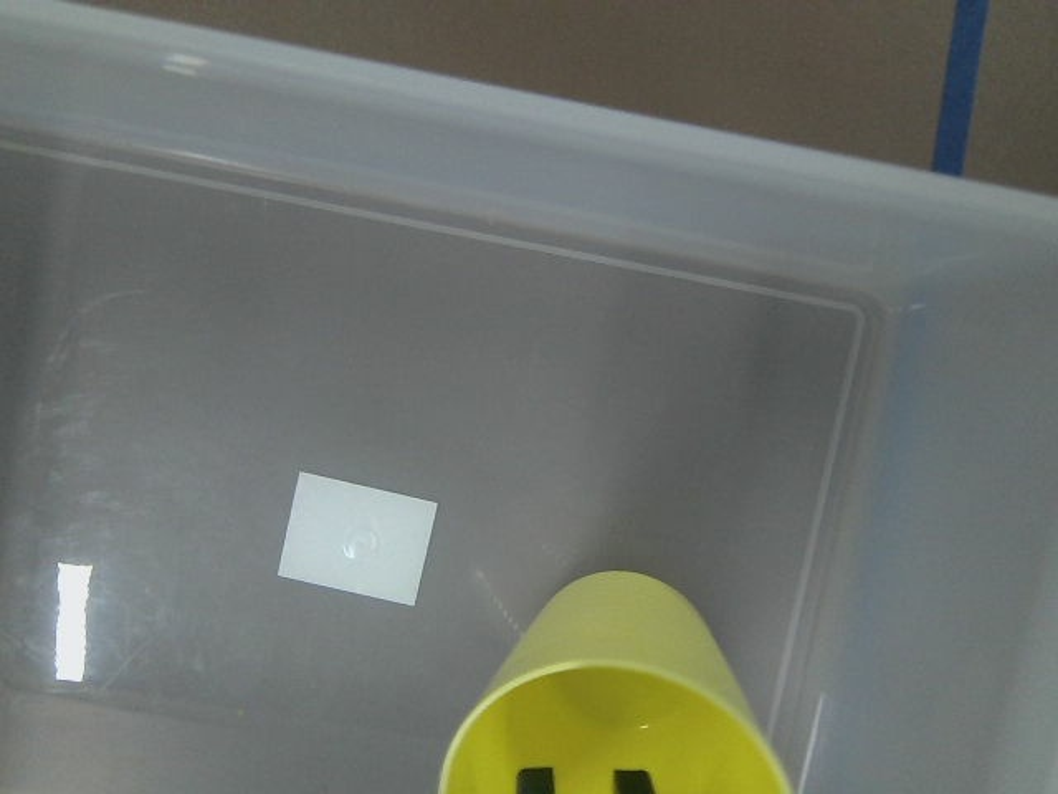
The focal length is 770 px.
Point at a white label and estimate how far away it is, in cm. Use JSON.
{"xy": [357, 538], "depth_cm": 24.8}
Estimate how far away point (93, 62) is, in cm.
15.9
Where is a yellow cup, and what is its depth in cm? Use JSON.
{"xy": [612, 693], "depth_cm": 24.0}
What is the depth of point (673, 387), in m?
0.245
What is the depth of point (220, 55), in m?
0.139
